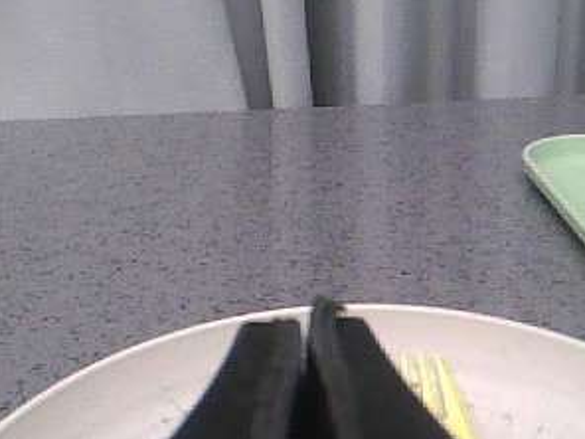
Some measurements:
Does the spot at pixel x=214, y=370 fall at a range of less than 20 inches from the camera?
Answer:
yes
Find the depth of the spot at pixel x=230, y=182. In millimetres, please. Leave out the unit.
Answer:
512
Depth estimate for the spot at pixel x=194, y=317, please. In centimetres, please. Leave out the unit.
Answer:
37.0
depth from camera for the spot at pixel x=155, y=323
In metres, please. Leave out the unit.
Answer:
0.369
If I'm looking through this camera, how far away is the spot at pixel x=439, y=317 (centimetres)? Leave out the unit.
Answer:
30.7
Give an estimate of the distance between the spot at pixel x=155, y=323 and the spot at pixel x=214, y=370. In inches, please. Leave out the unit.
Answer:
2.8
